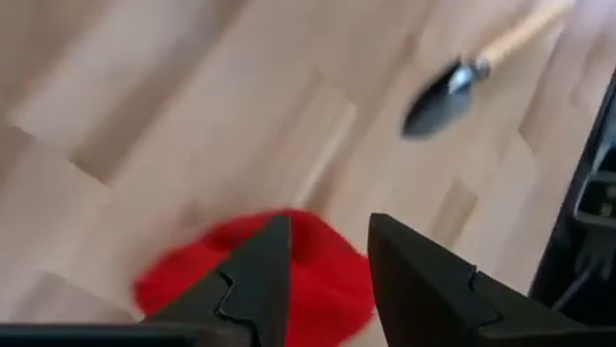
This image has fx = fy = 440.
- What's the as-the-crow-flies distance from the point at (275, 26) to the point at (95, 108) in centimetres?
- 9.8cm
- Find a red cloth. Give the pixel, then the depth in centimetres.
- (318, 299), 17.9cm
